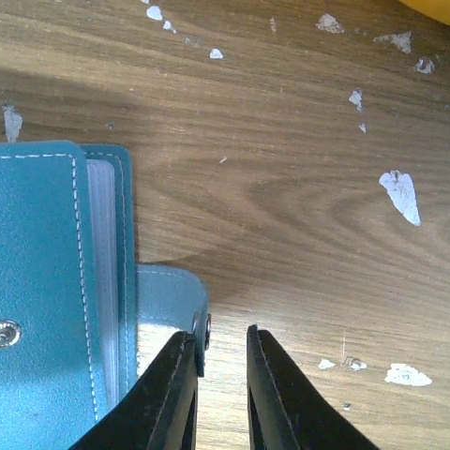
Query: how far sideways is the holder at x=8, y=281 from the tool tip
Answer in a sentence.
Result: Relative to the jaws, the side-to-side position of the holder at x=8, y=281 is 5.6 centimeters left.
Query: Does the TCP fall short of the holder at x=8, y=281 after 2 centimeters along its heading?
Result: no
